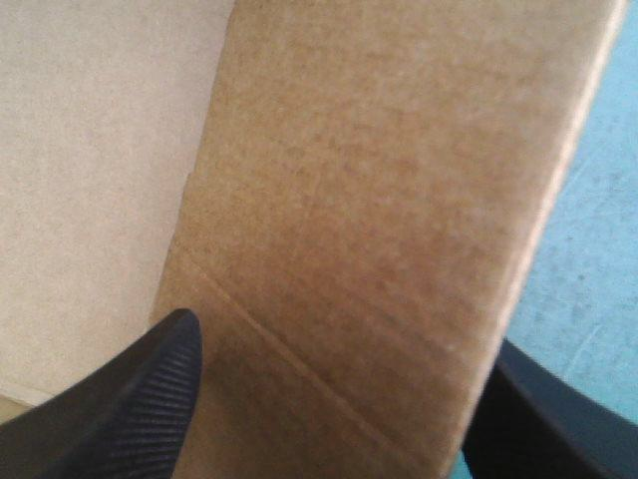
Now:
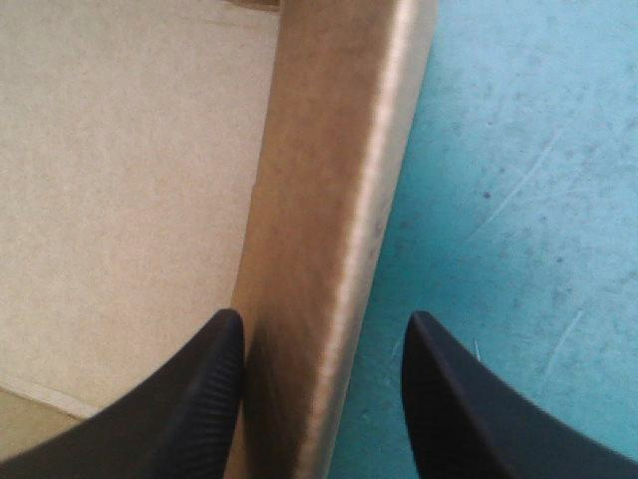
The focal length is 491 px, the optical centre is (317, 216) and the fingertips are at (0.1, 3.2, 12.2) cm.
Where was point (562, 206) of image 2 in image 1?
[587, 228]
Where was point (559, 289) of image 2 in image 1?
[579, 305]
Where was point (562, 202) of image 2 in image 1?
[587, 224]
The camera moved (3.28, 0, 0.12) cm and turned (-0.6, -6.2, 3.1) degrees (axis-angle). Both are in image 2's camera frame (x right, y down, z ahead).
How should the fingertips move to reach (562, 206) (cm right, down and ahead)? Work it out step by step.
In image 1: (587, 228)
Lens distortion: small
Corrected for the turn = (587, 228) rotated by (0.6, 6.2, -3.1) degrees = (661, 206)
Parallax in x = 661 - 562 = 99 px
Pixels from centre = 661 - 317 = 344 px
Depth = (focal length * move right - pixels from centre * move ahead) / parallax = (491 * 3.28 - 344 * 0.12) / 99 = (1610.48 - 41.28) / 99 = 1569.2 / 99 = 15.9 cm
Right of the camera = (x - centre x) * depth / focal length = (562 - 317) * 15.9 / 491 = 7.9 cm
Down from the camera = (y - centre y) * depth / focal length = (206 - 216) * 15.9 / 491 = -0.3 cm
Offset = (right, down, depth) - fingertips = (7.9, -0.3, 15.9) - (0.1, 3.2, 12.2) = (7.8, -3.5, 3.7) cm
Is that point where the fingertips would close? no
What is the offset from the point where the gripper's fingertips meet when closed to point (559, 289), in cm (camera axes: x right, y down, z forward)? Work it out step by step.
In image 1: (579, 305)
Lens distortion: small
Corrected for the turn = (579, 305) rotated by (0.6, 6.2, -3.1) degrees = (656, 289)
Parallax in x = 656 - 559 = 97 px
Pixels from centre = 656 - 317 = 339 px
Depth = (focal length * move right - pixels from centre * move ahead) / parallax = (491 * 3.28 - 339 * 0.12) / 97 = (1610.48 - 40.68) / 97 = 1569.8 / 97 = 16.2 cm
Right of the camera = (x - centre x) * depth / focal length = (559 - 317) * 16.2 / 491 = 8.0 cm
Down from the camera = (y - centre y) * depth / focal length = (289 - 216) * 16.2 / 491 = 2.4 cm
Offset = (right, down, depth) - fingertips = (8.0, 2.4, 16.2) - (0.1, 3.2, 12.2) = (7.9, -0.8, 4.0) cm
Is that point where the fingertips would close? no
